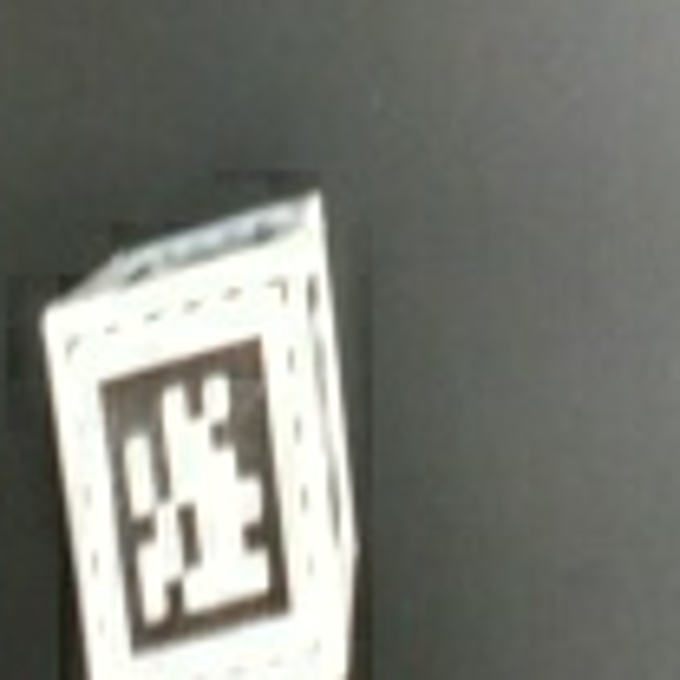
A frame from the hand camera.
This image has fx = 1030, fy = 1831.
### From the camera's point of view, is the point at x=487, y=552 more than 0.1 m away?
yes

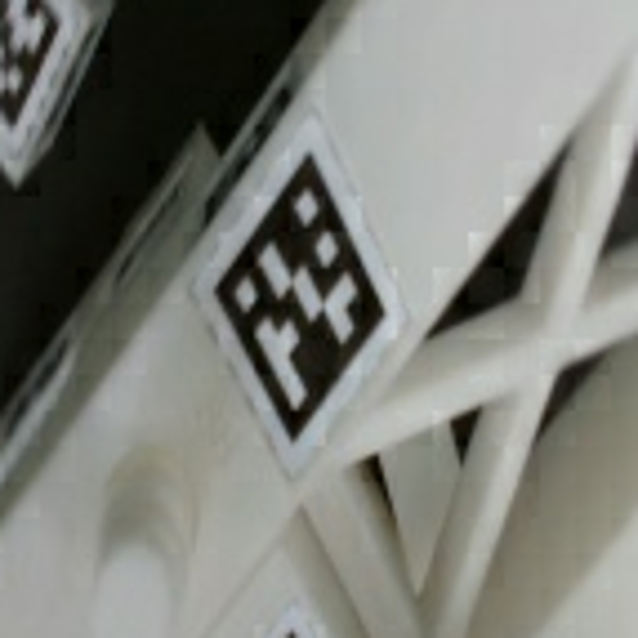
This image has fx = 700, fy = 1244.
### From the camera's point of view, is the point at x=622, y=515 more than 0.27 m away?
no

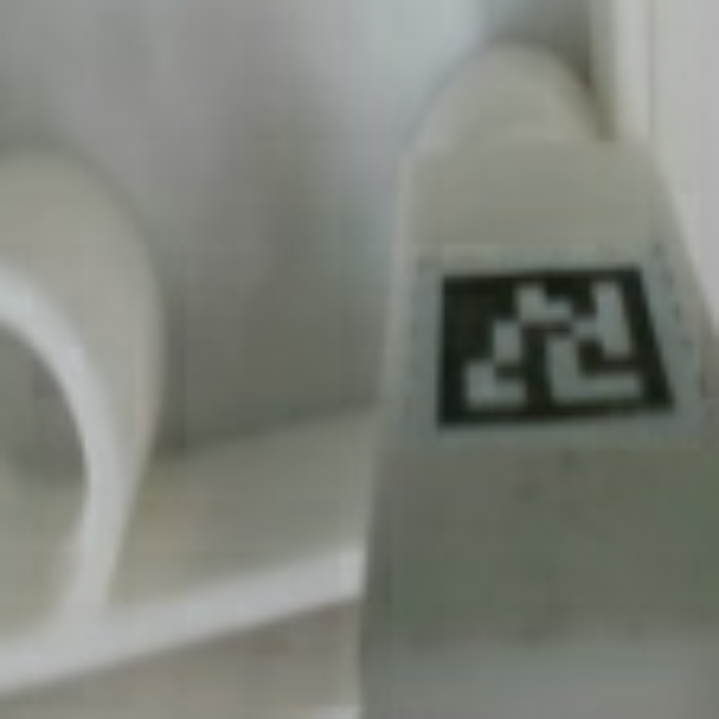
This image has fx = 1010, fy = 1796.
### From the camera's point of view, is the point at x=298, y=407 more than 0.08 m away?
yes

